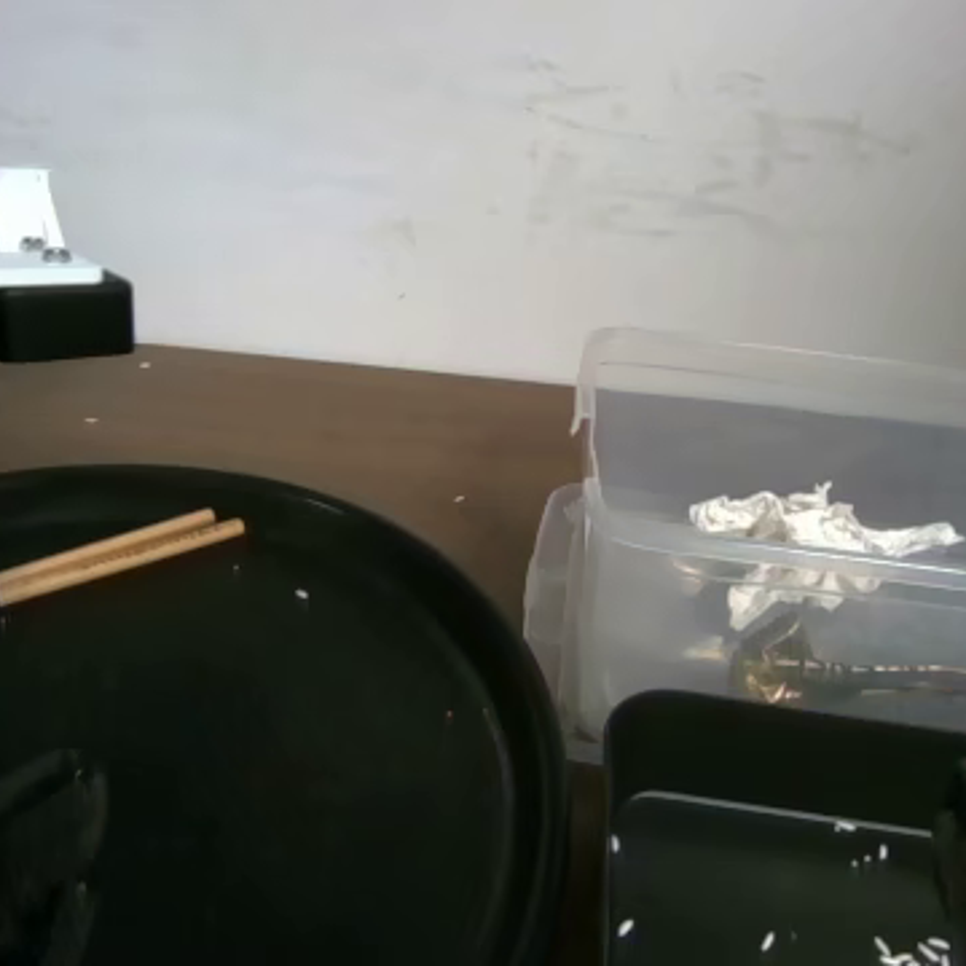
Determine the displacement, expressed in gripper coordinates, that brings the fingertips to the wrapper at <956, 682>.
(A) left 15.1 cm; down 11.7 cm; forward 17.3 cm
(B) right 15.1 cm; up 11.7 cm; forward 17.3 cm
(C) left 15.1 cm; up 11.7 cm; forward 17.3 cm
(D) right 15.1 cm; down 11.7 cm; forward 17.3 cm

(D) right 15.1 cm; down 11.7 cm; forward 17.3 cm

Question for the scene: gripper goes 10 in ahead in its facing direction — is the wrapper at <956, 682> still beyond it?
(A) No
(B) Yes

(A) No

